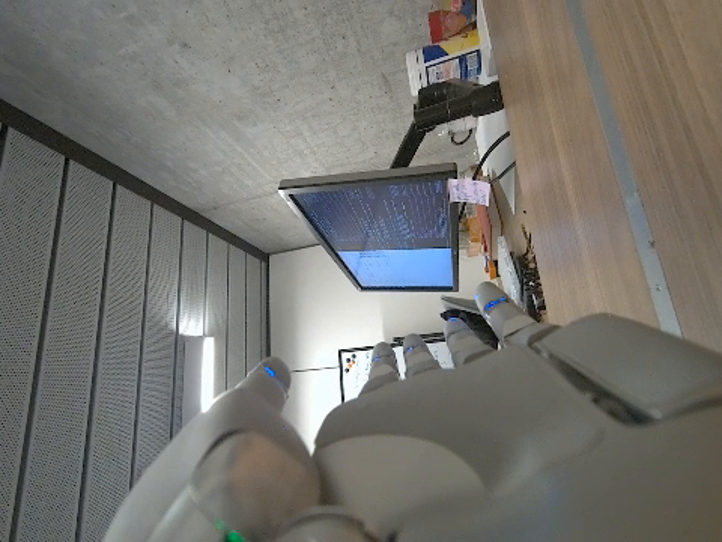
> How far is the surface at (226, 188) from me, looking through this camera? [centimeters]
182.2 centimeters.
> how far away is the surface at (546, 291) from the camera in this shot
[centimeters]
43.0 centimeters.
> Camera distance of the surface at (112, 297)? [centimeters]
144.5 centimeters.
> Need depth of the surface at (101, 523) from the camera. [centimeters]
123.8 centimeters.
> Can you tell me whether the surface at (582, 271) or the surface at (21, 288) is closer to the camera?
The surface at (582, 271).
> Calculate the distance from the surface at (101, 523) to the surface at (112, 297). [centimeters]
81.7 centimeters.
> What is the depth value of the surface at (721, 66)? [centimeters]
14.3 centimeters.
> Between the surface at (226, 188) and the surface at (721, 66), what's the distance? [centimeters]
192.3 centimeters.
